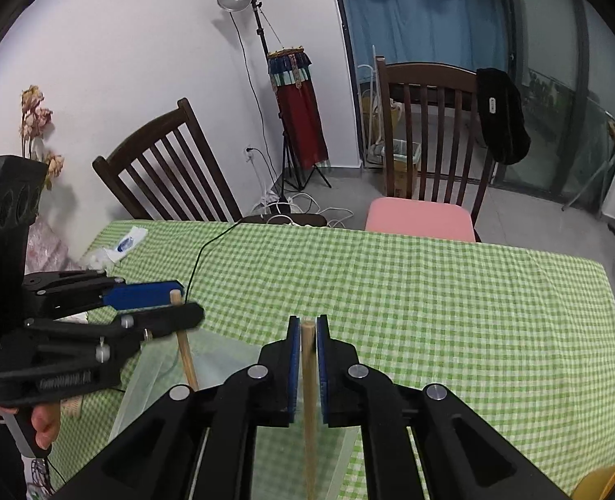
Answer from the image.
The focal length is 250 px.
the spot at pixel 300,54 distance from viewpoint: 1047 mm
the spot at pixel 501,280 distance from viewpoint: 293 mm
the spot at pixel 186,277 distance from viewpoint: 417 mm
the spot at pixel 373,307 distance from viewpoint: 316 mm
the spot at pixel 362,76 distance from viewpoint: 1579 mm
